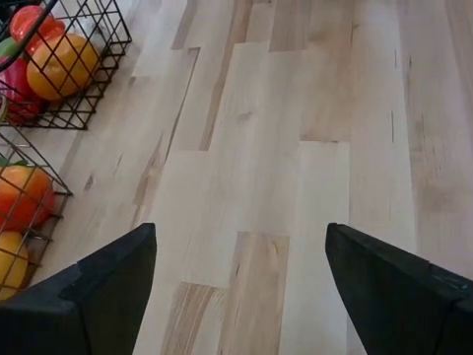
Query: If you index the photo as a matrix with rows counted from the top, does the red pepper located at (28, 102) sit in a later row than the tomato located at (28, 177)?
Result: no
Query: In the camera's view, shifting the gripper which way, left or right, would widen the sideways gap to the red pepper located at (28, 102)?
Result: right
